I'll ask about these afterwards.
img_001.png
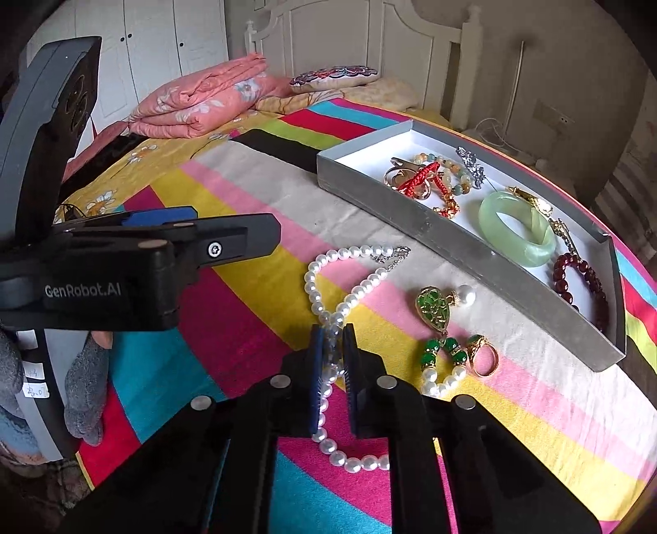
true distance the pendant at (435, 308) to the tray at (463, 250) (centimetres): 4.5
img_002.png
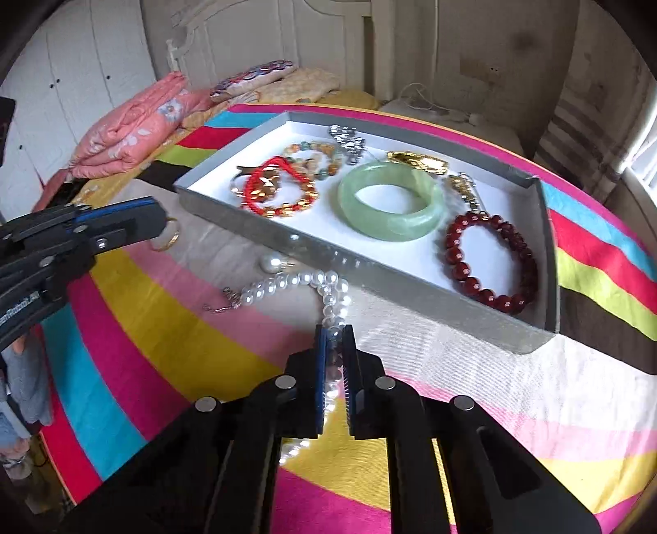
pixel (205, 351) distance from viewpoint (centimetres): 12.9
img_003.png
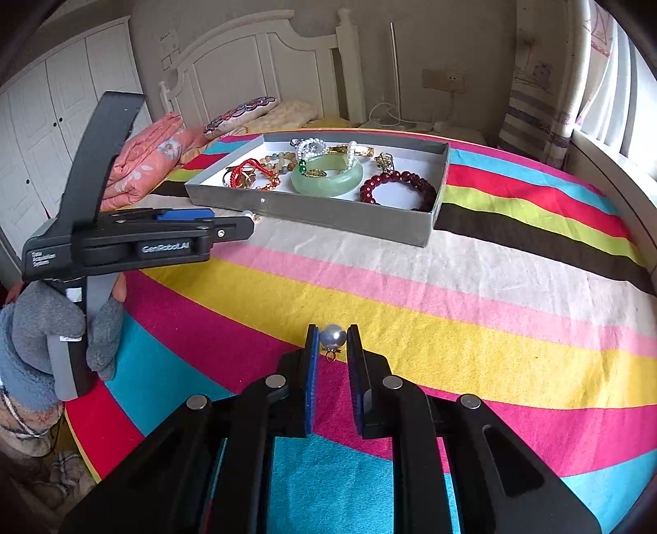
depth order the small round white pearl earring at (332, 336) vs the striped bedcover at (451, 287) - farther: striped bedcover
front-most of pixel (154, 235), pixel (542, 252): pixel (154, 235)
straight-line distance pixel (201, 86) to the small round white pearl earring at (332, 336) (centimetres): 178.2
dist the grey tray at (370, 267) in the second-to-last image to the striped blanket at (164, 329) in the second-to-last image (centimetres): 13.5
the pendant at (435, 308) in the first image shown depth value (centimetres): 13.2
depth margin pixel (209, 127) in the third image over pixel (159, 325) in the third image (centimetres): 75.1
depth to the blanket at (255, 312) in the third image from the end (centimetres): 14.0
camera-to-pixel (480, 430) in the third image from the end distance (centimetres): 5.2
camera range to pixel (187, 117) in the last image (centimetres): 136.4
